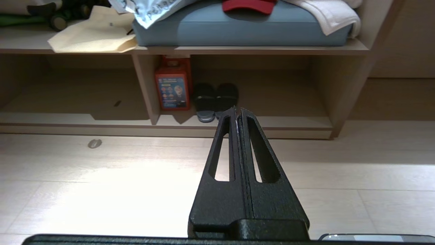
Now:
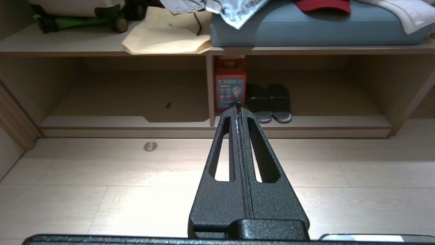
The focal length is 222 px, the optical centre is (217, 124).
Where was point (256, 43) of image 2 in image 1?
[179, 43]
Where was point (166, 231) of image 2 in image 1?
[87, 227]
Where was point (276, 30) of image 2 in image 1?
[196, 30]
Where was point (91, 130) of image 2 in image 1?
[38, 126]
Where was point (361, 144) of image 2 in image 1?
[303, 145]
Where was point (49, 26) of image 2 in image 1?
out of view
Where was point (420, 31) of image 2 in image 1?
[339, 32]
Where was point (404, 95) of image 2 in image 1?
[341, 96]
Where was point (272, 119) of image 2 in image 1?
[214, 119]
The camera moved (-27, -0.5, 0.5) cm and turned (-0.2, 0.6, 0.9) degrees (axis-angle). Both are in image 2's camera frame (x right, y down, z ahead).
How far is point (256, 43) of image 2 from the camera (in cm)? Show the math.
Same point in image 1: (179, 43)
Lens distortion: small
Without the rotation = (179, 43) rotated by (0.2, -0.6, -0.9) degrees = (175, 43)
Shift in x = 175 − 256 = -81 px
Pixels from centre = 175 − 217 = -42 px
Depth = (focal length × move right − pixels from centre × move ahead) / shift = (222 × (-27) − (-42) × 0.5) / (-81) = (-5994 − (-21)) / (-81) = -5973 / (-81) = 73.7 cm
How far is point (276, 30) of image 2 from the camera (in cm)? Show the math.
Same point in image 1: (196, 30)
Lens distortion: small
Without the rotation = (196, 30) rotated by (0.2, -0.6, -0.9) degrees = (192, 29)
Shift in x = 192 − 276 = -84 px
Pixels from centre = 192 − 217 = -25 px
Depth = (focal length × move right − pixels from centre × move ahead) / shift = (222 × (-27) − (-25) × 0.5) / (-84) = (-5994 − (-12.5)) / (-84) = -5981.5 / (-84) = 71.2 cm
